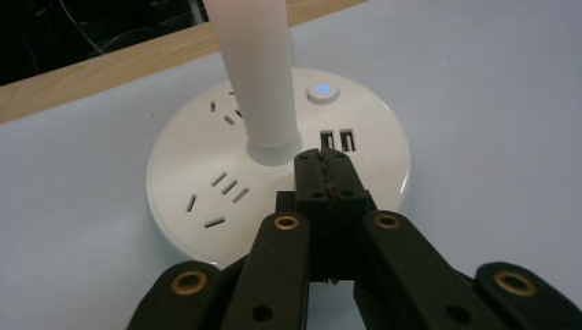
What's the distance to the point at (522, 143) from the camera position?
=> 15.6cm.
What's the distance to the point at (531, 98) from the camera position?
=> 17.5cm.
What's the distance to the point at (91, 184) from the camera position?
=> 16.9cm.
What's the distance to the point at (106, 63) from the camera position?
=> 28.1cm.
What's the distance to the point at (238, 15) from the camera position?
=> 7.7cm.
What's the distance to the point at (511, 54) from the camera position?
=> 20.2cm.
